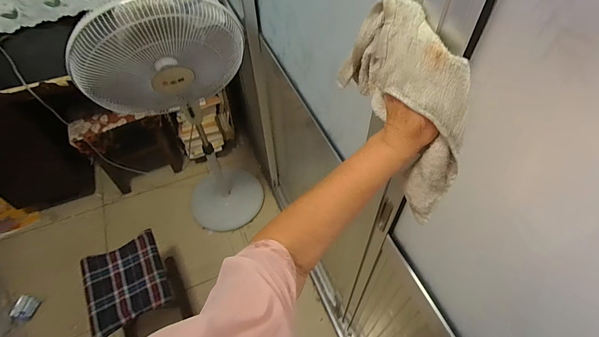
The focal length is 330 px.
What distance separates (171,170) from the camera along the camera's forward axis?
1864 millimetres

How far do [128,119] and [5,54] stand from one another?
47.4 centimetres

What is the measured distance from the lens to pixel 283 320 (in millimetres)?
314

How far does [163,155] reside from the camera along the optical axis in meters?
1.797

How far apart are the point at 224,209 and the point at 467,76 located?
153.7cm

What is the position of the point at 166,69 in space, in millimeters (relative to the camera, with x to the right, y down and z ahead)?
(-325, -244, 822)

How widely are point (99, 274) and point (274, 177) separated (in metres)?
0.807

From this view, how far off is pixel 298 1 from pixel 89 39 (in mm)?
457

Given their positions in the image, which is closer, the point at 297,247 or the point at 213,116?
the point at 297,247

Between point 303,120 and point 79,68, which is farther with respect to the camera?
point 303,120

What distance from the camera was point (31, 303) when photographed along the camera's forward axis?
1.476 metres

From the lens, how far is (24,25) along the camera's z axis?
4.622 feet

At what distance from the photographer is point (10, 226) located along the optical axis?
5.600ft

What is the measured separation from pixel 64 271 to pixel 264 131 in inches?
45.96

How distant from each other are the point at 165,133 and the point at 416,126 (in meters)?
1.539

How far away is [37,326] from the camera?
4.715 ft

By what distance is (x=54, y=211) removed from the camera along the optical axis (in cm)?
177.4

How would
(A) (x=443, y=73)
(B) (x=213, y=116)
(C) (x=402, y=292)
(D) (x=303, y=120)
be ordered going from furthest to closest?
(B) (x=213, y=116) > (D) (x=303, y=120) > (C) (x=402, y=292) > (A) (x=443, y=73)

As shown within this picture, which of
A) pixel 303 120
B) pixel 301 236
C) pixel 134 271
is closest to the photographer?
pixel 301 236

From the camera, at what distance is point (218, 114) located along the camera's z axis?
1.747 meters

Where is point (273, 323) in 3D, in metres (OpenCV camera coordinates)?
(-0.023, 0.140, 0.306)

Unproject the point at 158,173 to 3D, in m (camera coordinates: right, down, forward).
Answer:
(-0.768, 0.026, 1.850)

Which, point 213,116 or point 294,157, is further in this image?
point 213,116
